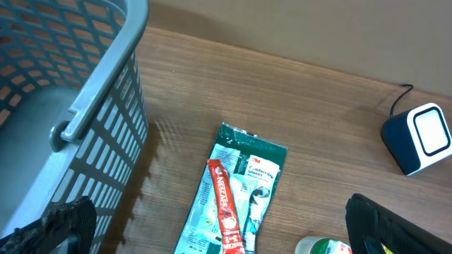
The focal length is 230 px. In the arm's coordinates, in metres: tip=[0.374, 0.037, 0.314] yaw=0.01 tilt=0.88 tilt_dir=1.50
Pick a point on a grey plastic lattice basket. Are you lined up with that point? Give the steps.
Grey plastic lattice basket: pixel (52, 30)
Going straight down, the gripper lands at: (207, 223)
Gap right in the picture ≈ -0.235 m
Gap up in the picture ≈ 0.246 m
Picture right, in the arm's axes = (cos(yaw), sin(yaw)) = (cos(0.01), sin(0.01)) = (1.000, 0.010)
Picture up, in the arm's axes = (-sin(yaw), cos(yaw)) = (-0.010, 1.000)
Move = gap right × picture right + gap up × picture up = -0.235 × (1.000, 0.010) + 0.246 × (-0.010, 1.000) = (-0.237, 0.244) m
Goal = tip + move = (0.374, 0.037) + (-0.237, 0.244) = (0.137, 0.281) m
Distance to move = √((-0.237)² + 0.244²) = 0.340 m
Lined up (within 0.02 m)? 0.340 ≥ 0.02, so no
